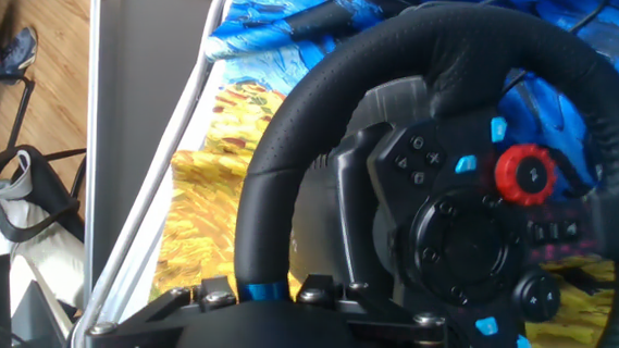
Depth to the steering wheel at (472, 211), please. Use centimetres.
28.1 cm
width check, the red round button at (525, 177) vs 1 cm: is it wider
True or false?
true
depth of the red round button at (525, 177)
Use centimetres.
28.2 cm
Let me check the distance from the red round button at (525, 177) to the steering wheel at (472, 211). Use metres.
0.036 m
